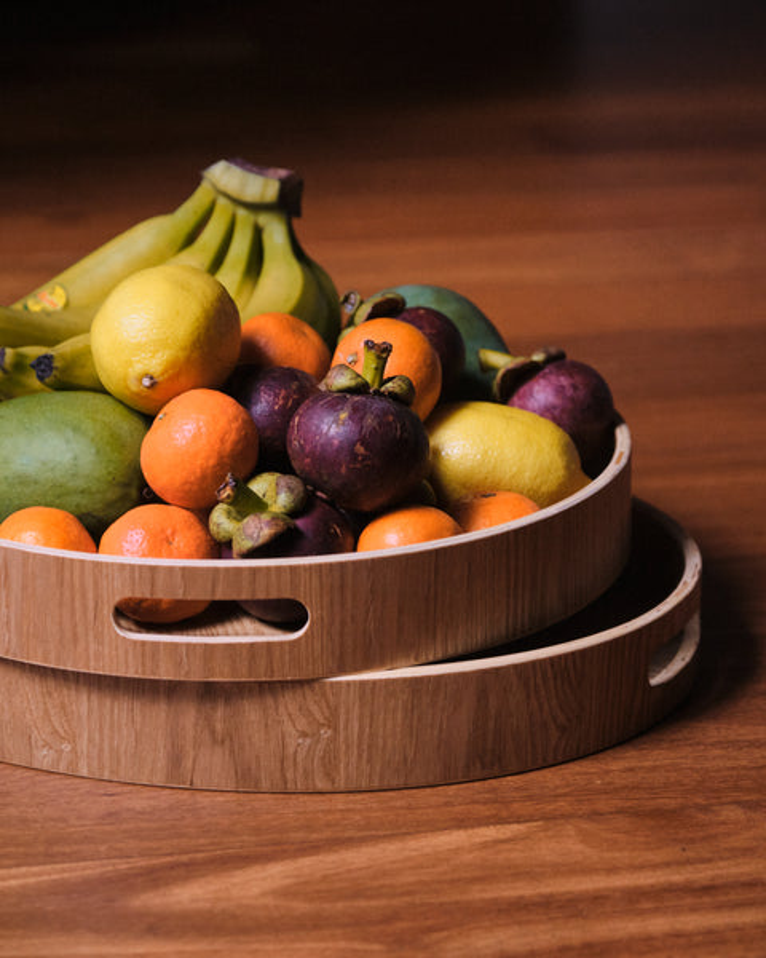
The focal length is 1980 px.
the orange at pixel (160, 545) span across	5.3 cm.
required jaw opening for the mangosteen at pixel (361, 436)	6.2 cm.
the orange at pixel (160, 545) distance from viewpoint	88.2 cm.
the tray handle cutout at pixel (224, 623) z distance from camera	89.1 cm.
